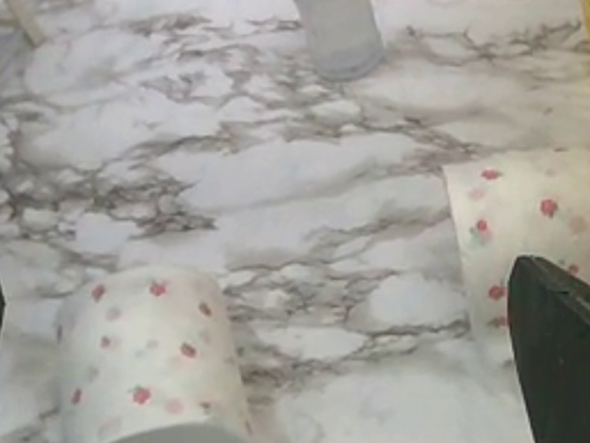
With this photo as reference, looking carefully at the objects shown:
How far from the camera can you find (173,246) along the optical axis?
27.56 inches

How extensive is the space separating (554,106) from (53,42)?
1.722 feet

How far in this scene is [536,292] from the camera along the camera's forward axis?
134 millimetres

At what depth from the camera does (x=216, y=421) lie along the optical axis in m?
0.488

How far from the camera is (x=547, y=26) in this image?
763 millimetres

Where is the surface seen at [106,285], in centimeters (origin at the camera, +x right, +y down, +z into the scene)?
(-11.4, 3.8, 54.7)

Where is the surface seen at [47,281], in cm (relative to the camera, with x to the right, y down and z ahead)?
(-19.5, 4.6, 70.9)

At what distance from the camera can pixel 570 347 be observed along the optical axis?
11.8cm

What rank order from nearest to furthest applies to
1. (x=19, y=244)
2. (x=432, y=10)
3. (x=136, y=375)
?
(x=136, y=375) < (x=19, y=244) < (x=432, y=10)

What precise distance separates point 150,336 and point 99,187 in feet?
0.923

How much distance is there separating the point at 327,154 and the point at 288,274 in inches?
4.72

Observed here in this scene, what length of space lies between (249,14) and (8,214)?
30.4cm

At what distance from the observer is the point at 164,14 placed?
0.921 m

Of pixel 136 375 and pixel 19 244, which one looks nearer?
pixel 136 375

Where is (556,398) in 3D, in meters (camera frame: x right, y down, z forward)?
(0.036, 0.024, 0.125)

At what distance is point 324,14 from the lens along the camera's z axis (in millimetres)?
731

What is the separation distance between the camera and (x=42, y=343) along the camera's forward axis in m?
0.669

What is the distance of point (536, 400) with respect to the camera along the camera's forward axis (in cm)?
13.6

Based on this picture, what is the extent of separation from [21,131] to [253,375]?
0.383 meters

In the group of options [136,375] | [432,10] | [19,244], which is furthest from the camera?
[432,10]

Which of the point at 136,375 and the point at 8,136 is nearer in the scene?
the point at 136,375

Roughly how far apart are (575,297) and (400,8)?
74.2 centimetres
